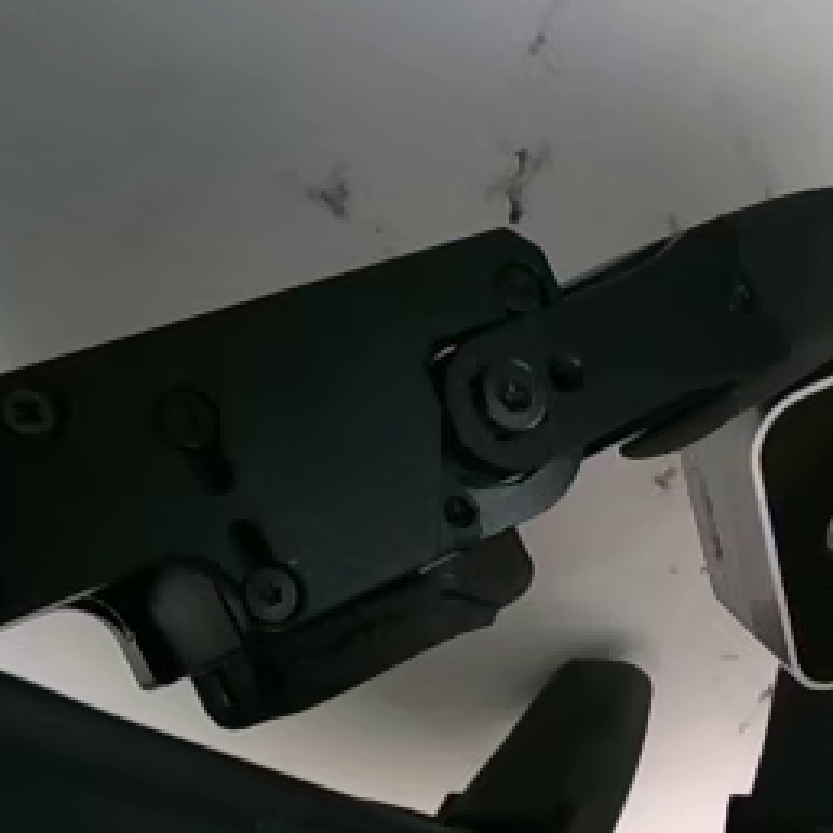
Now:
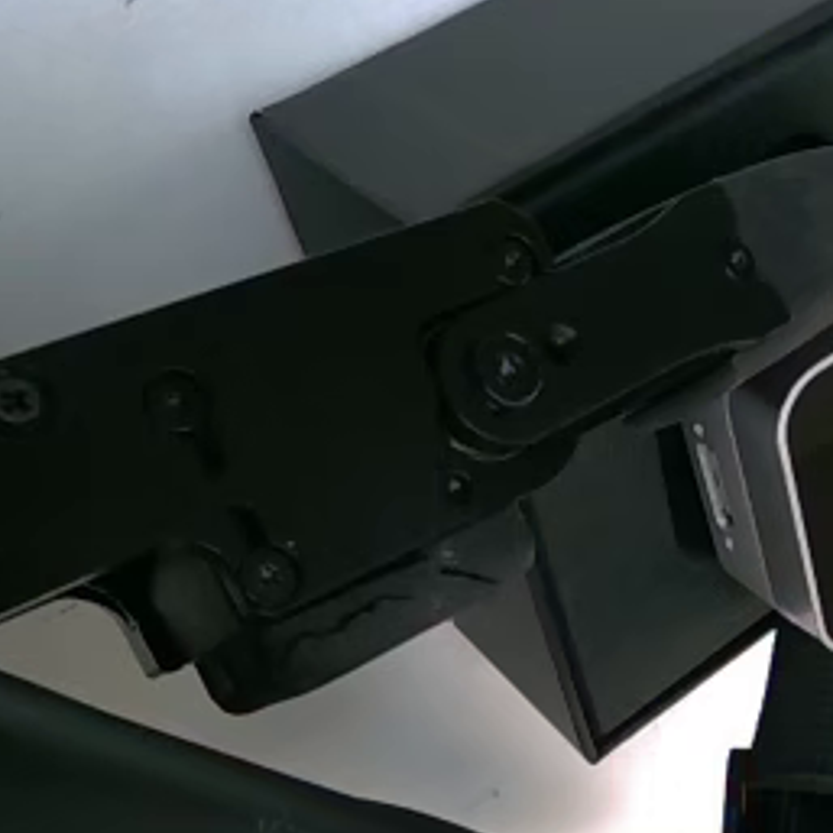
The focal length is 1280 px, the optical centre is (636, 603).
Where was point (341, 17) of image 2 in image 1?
out of view
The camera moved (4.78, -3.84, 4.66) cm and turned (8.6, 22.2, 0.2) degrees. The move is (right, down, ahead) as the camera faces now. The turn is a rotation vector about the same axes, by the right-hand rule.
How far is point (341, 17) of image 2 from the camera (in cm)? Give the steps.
Match in image 1: out of view, so can't triangulate
Depth ≈ 12.8 cm
